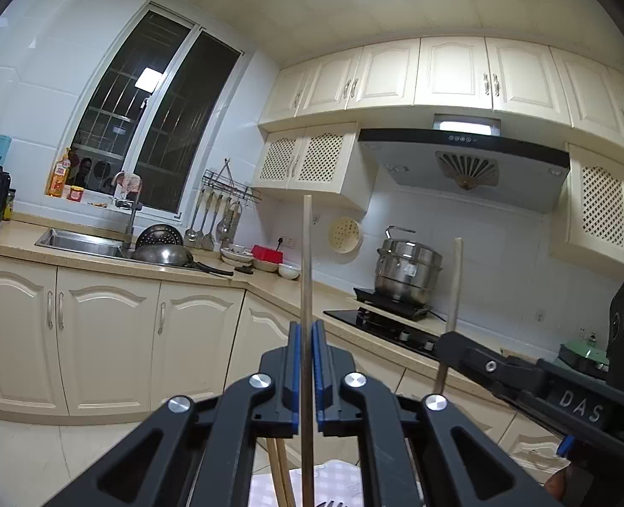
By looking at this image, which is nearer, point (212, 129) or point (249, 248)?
point (212, 129)

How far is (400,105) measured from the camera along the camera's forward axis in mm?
1008

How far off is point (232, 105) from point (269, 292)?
1.258 metres

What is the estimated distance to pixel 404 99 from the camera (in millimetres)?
998

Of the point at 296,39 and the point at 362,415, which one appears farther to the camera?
the point at 296,39

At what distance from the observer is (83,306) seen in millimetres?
630

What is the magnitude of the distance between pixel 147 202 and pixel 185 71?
0.886 meters

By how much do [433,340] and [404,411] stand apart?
0.860m

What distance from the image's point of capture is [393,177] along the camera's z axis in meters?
1.362

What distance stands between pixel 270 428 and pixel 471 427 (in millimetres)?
59

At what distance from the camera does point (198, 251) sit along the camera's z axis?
1.496m

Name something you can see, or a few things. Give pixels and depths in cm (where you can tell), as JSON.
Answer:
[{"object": "wok", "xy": [161, 255], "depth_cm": 100.1}, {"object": "steel steamer pot", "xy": [409, 272], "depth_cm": 96.4}, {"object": "wall rack", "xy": [225, 187], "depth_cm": 159.0}, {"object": "sink", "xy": [77, 240]}, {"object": "thin pale chopstick", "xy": [308, 243], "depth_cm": 14.9}]

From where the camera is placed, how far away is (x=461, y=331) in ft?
3.280

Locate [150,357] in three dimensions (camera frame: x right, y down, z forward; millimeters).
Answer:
(-670, 428, 871)

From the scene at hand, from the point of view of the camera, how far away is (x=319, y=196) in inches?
57.54

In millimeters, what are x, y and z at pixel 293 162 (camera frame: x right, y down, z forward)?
(-111, -557, 1526)

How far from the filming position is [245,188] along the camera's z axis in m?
1.718
